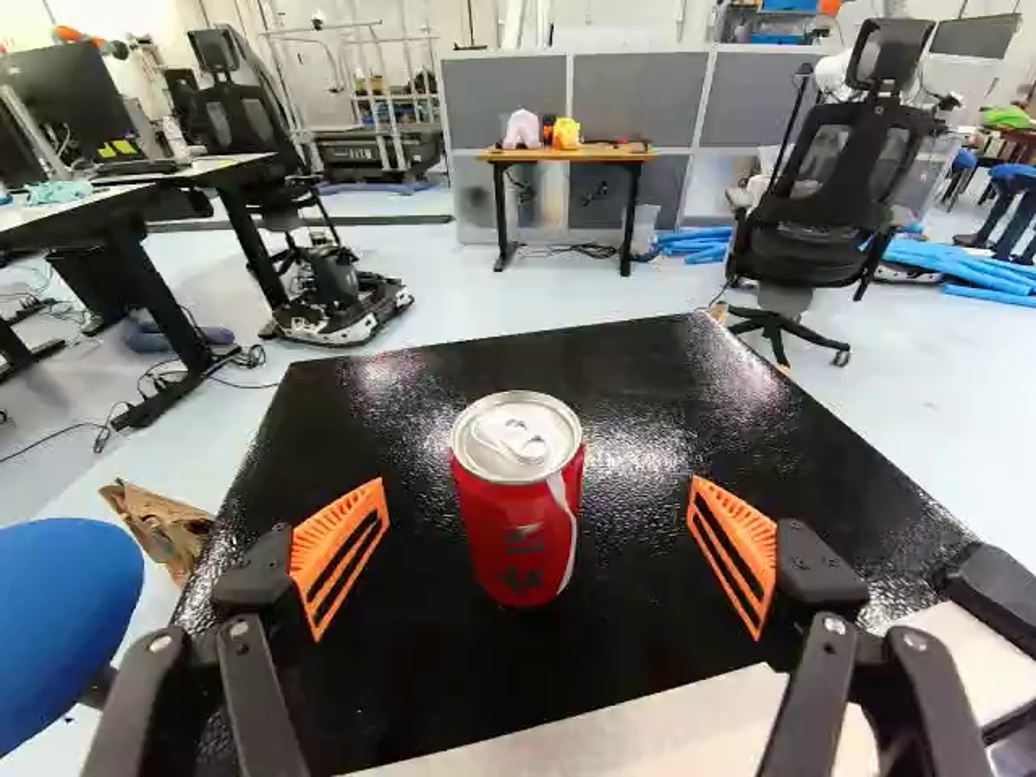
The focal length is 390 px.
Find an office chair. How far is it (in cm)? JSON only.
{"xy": [836, 177], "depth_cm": 129.0}
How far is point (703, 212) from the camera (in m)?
2.799
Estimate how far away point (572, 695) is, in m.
0.173
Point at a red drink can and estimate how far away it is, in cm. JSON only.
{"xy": [518, 497], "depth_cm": 14.4}
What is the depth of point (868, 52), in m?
1.087
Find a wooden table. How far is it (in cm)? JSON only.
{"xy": [567, 157], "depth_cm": 213.3}
